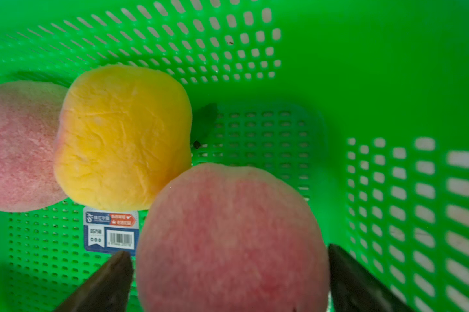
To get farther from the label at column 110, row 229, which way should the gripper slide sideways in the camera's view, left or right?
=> right
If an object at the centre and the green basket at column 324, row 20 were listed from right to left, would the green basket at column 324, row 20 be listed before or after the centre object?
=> before
